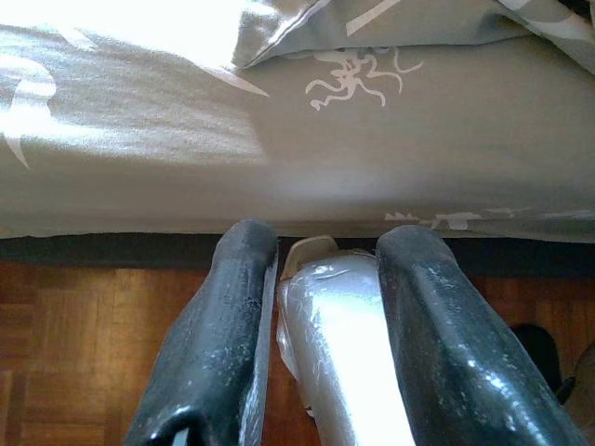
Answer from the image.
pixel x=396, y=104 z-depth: 172 mm
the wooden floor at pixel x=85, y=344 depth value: 602 mm
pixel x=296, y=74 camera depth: 170 mm
